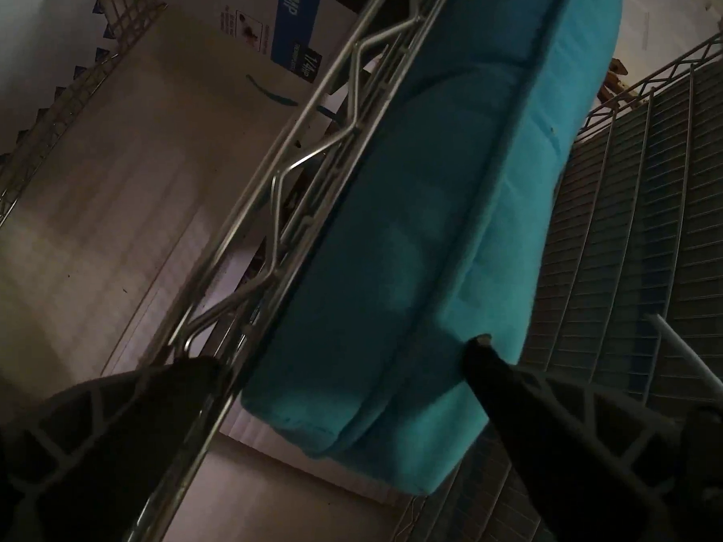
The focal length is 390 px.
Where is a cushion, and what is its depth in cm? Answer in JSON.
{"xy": [445, 198], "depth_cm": 12.0}
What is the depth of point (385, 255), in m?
0.116
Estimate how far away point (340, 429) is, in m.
0.109
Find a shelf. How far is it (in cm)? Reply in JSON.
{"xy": [349, 129], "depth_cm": 13.8}
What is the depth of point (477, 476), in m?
0.484
